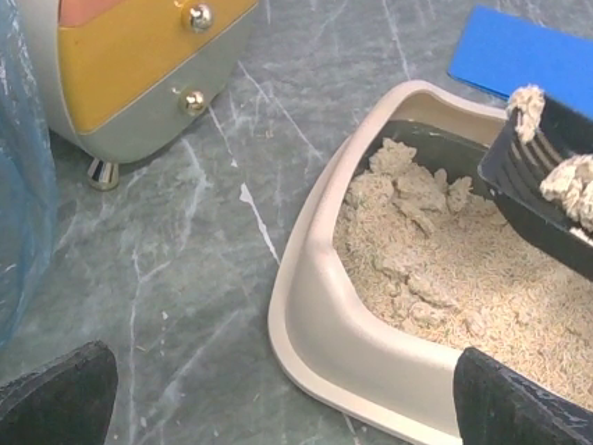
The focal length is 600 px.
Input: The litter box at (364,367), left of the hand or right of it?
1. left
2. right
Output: 2. right
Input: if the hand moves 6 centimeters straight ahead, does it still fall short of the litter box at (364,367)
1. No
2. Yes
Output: 2. Yes
